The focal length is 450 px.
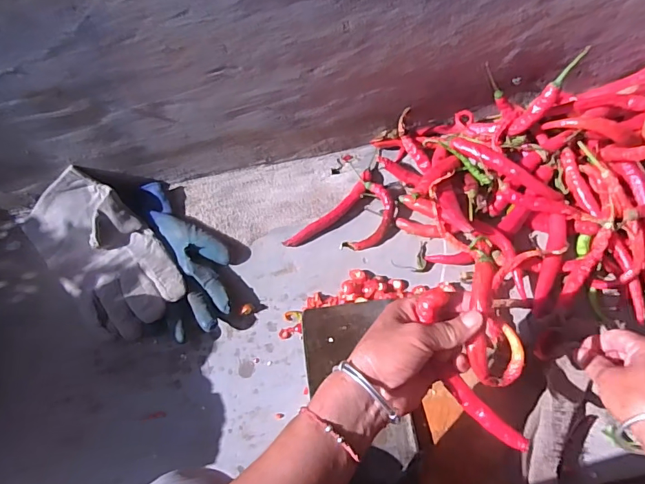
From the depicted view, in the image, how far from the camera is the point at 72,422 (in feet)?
1.622

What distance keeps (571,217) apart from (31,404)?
26.37 inches

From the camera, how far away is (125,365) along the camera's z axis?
51.4cm

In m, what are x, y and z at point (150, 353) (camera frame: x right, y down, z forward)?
(-0.203, 0.131, 0.520)

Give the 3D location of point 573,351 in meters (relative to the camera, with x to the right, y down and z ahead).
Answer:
(0.252, 0.111, 0.464)

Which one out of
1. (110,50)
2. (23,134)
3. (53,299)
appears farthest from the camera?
(53,299)

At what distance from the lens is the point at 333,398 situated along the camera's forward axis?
12.94 inches

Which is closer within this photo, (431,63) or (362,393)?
(362,393)

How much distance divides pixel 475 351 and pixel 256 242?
31.3 centimetres

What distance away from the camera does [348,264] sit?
0.565 m

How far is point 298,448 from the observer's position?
30.9 cm

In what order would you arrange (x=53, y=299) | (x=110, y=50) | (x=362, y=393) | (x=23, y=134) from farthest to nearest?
(x=53, y=299), (x=23, y=134), (x=110, y=50), (x=362, y=393)

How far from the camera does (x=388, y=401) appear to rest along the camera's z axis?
331mm

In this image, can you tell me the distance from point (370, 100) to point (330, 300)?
0.250m

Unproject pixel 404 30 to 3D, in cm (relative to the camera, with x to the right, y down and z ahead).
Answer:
(8.5, -22.2, 49.2)

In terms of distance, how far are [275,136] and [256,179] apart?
0.230ft

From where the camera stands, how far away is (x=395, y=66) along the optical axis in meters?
0.532

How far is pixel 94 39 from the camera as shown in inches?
16.43

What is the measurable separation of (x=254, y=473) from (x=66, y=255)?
41.3 cm

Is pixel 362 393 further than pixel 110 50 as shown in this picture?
No

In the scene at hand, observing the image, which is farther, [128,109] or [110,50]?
[128,109]

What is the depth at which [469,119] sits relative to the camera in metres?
0.633

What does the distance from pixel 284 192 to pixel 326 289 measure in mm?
149
